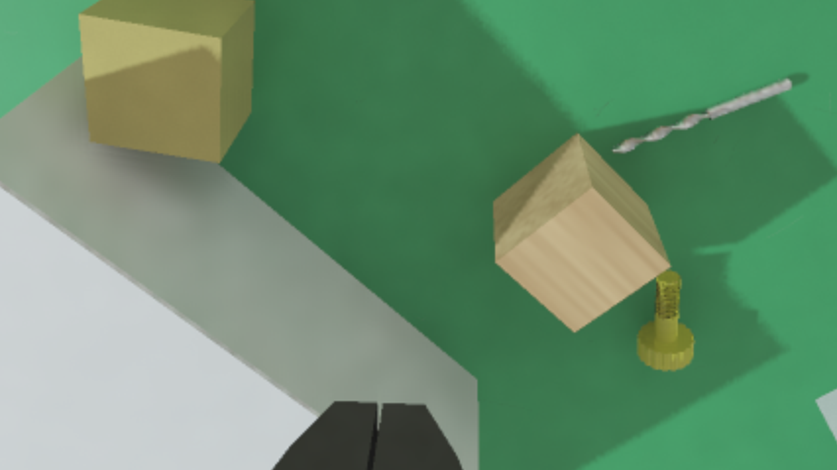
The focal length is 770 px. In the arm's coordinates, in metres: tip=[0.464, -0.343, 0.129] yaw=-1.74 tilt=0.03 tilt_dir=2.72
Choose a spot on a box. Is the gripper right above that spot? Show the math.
Box: pixel (142, 347)
Spot straight below the gripper: (423, 124)
Offset right in the picture ≈ -0.070 m
Offset up in the picture ≈ -0.036 m
Picture right, in the arm's axes = (cos(yaw), sin(yaw)) = (cos(-1.74), sin(-1.74)) = (-0.168, -0.986)
Picture up, in the arm's axes = (-sin(yaw), cos(yaw)) = (0.986, -0.168)
Move = offset right × picture right + offset up × picture up = -0.070 × (-0.168, -0.986) + (-0.036) × (0.986, -0.168) = (-0.024, 0.075) m
Goal = tip + move = (0.464, -0.343) + (-0.024, 0.075) = (0.440, -0.268) m
Distance to move = √((-0.024)² + 0.075²) = 0.079 m
Lined up (within 0.02 m)? 0.079 ≥ 0.02, so no
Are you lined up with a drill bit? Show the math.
Drill bit: pixel (708, 113)
Spot straight below the gripper: (423, 124)
Offset right in the picture ≈ 0.087 m
Offset up in the picture ≈ 0.009 m
Picture right, in the arm's axes = (cos(yaw), sin(yaw)) = (cos(-1.74), sin(-1.74)) = (-0.168, -0.986)
Picture up, in the arm's axes = (-sin(yaw), cos(yaw)) = (0.986, -0.168)
Move = offset right × picture right + offset up × picture up = 0.087 × (-0.168, -0.986) + 0.009 × (0.986, -0.168) = (-0.006, -0.087) m
Goal = tip + move = (0.464, -0.343) + (-0.006, -0.087) = (0.458, -0.430) m
Distance to move = √((-0.006)² + (-0.087)²) = 0.087 m
Lined up (within 0.02 m)? 0.087 ≥ 0.02, so no
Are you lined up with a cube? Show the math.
Cube: pixel (576, 235)
Spot straight below the gripper: (423, 124)
Offset right in the picture ≈ 0.046 m
Offset up in the picture ≈ -0.016 m
Picture right, in the arm's axes = (cos(yaw), sin(yaw)) = (cos(-1.74), sin(-1.74)) = (-0.168, -0.986)
Picture up, in the arm's axes = (-sin(yaw), cos(yaw)) = (0.986, -0.168)
Move = offset right × picture right + offset up × picture up = 0.046 × (-0.168, -0.986) + (-0.016) × (0.986, -0.168) = (-0.024, -0.043) m
Goal = tip + move = (0.464, -0.343) + (-0.024, -0.043) = (0.440, -0.386) m
Distance to move = √((-0.024)² + (-0.043)²) = 0.049 m
Lined up (within 0.02 m)? 0.049 ≥ 0.02, so no
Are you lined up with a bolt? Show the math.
Bolt: pixel (667, 335)
Spot straight below the gripper: (423, 124)
Offset right in the picture ≈ 0.086 m
Offset up in the picture ≈ -0.070 m
Picture right, in the arm's axes = (cos(yaw), sin(yaw)) = (cos(-1.74), sin(-1.74)) = (-0.168, -0.986)
Picture up, in the arm's axes = (-sin(yaw), cos(yaw)) = (0.986, -0.168)
Move = offset right × picture right + offset up × picture up = 0.086 × (-0.168, -0.986) + (-0.070) × (0.986, -0.168) = (-0.083, -0.073) m
Goal = tip + move = (0.464, -0.343) + (-0.083, -0.073) = (0.381, -0.416) m
Distance to move = √((-0.083)² + (-0.073)²) = 0.111 m
Lined up (within 0.02 m)? 0.111 ≥ 0.02, so no
